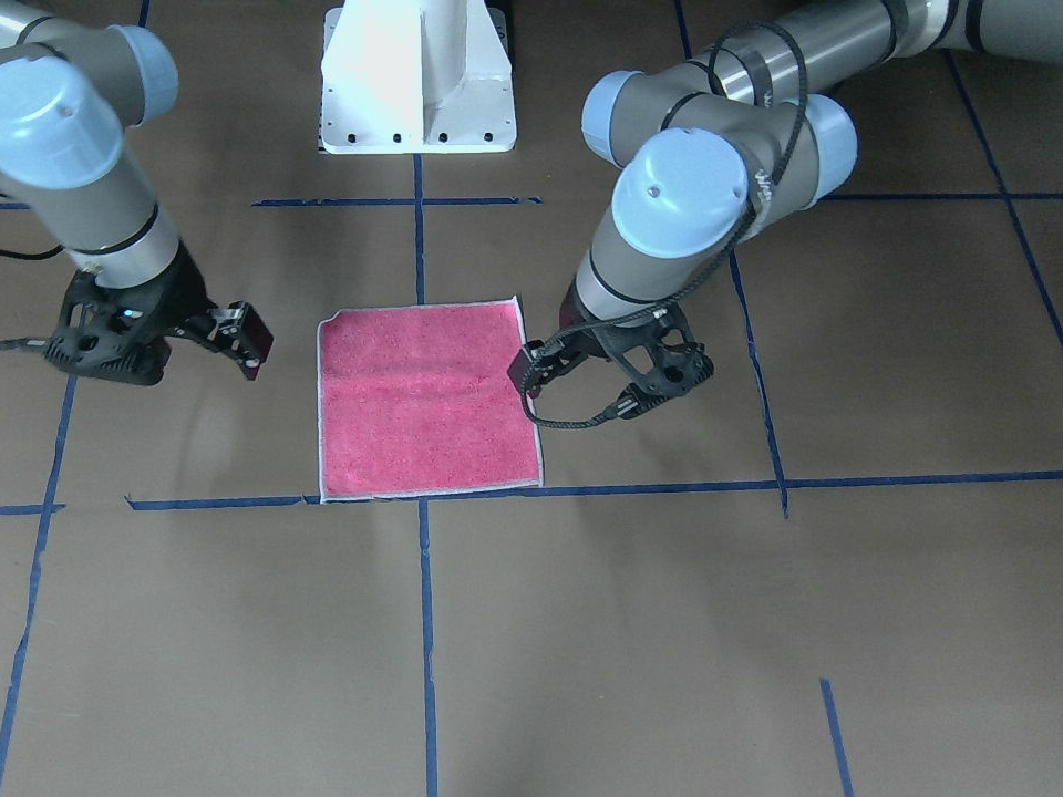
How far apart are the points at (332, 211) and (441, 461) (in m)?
0.368
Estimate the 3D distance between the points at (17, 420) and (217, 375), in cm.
22.0
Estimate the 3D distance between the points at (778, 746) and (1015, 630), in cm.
29.7
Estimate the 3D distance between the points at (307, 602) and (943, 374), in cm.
78.9
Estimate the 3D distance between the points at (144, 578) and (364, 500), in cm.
23.6
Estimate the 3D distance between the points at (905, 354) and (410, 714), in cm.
71.4
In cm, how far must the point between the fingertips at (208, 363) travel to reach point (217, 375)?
14.7
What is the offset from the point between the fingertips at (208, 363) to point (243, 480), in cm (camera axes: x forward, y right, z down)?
9.2, 0.5, 12.3
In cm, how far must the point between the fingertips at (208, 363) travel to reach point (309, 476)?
17.2
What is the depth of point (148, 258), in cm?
55.5
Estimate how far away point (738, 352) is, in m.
0.926
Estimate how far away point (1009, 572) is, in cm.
82.5
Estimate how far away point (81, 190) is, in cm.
48.6
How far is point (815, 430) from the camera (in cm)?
88.6
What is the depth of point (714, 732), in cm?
75.0
